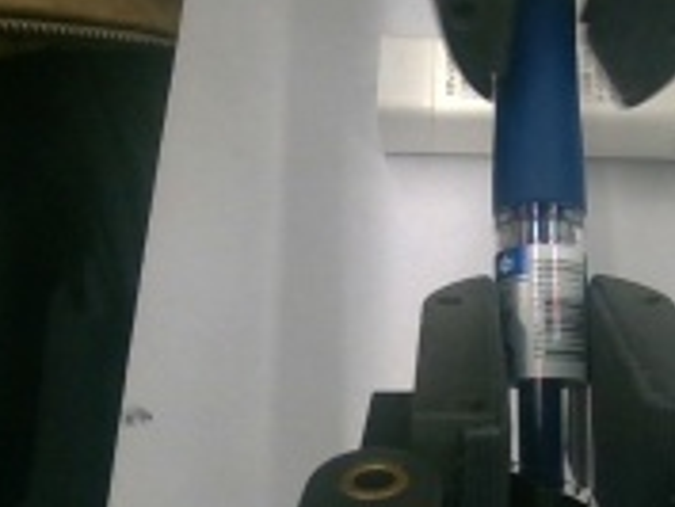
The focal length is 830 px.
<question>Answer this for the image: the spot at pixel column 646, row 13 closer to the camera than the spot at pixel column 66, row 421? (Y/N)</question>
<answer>Y</answer>
